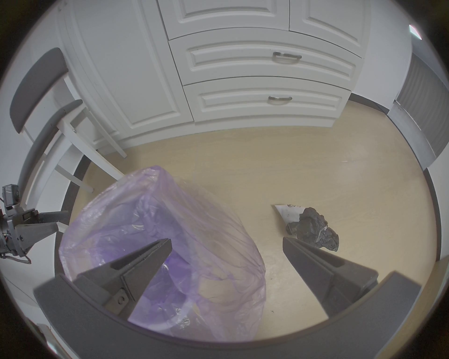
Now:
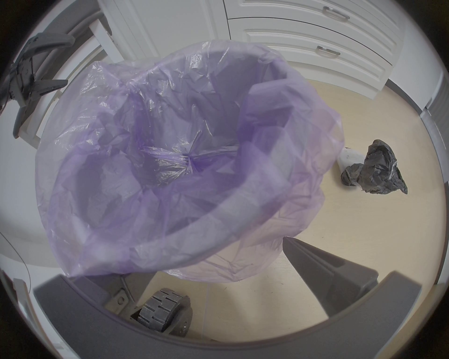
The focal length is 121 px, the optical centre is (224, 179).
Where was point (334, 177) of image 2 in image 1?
[280, 230]
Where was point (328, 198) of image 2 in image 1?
[274, 248]
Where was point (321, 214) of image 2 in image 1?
[268, 262]
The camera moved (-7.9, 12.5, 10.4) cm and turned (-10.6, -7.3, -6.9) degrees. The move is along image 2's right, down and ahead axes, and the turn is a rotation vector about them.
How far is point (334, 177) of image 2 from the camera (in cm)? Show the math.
Match in image 1: (280, 230)
Lens distortion: too large to triangulate
Depth ~ 25.1 cm
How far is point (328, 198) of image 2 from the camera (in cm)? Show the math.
Match in image 1: (274, 248)
Lens distortion: too large to triangulate
Depth ~ 23.9 cm
